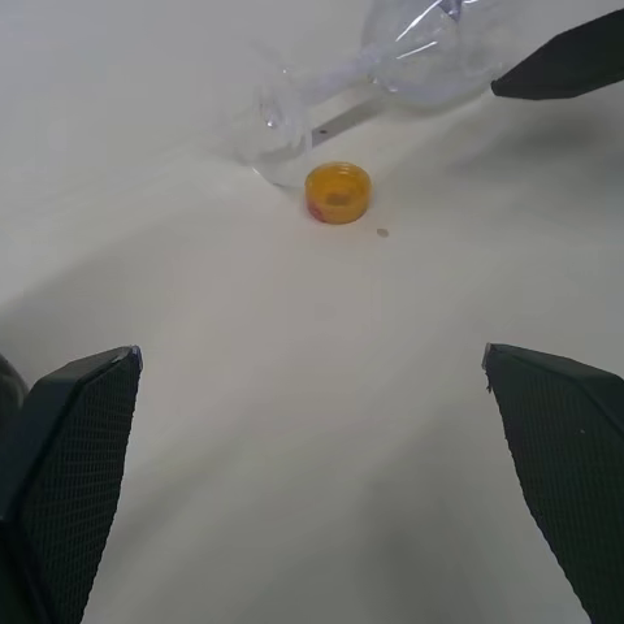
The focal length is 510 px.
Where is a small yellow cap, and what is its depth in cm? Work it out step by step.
Location: (338, 187)
Endpoints: (306, 193), (369, 193)
Span in the image = 369 - 306 = 63 px
Real span: about 2.8 cm
Depth = focal length * real span / span in the image = 510 * 2.8 / 63 = 22.7 cm
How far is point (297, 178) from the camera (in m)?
0.249
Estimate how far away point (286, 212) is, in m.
0.234
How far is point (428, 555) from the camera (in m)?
0.115
